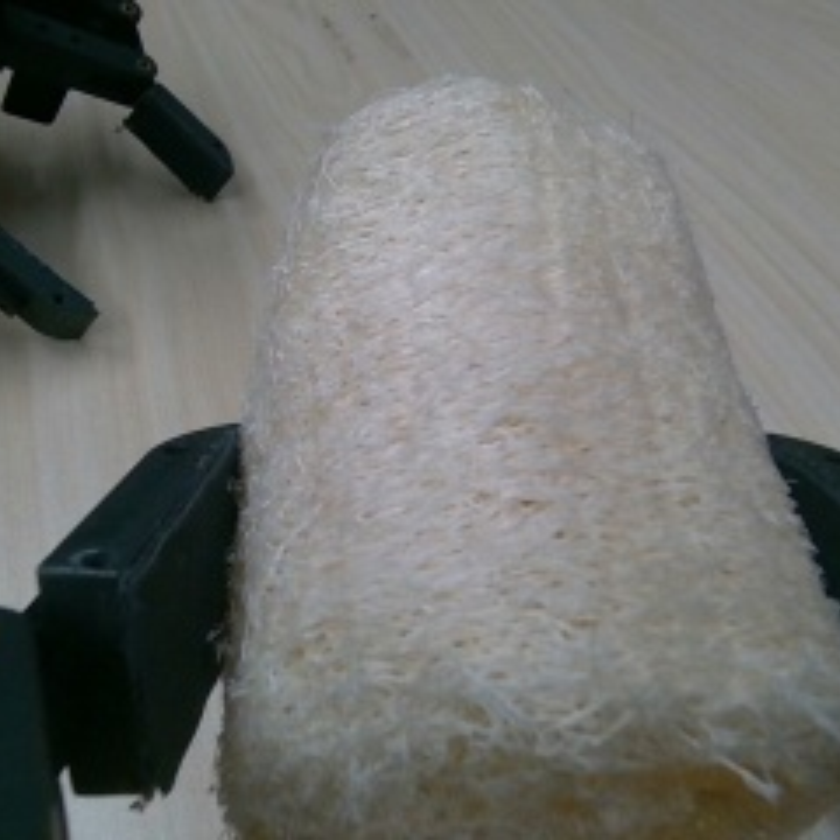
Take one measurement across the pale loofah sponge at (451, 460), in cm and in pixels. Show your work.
Actual size: about 5.5 cm
Edges: (246, 460), (768, 460)
Apparent size = 768 - 246 = 522 px
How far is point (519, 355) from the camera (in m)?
0.076
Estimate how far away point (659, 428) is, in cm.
7.4
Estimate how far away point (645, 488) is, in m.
0.069
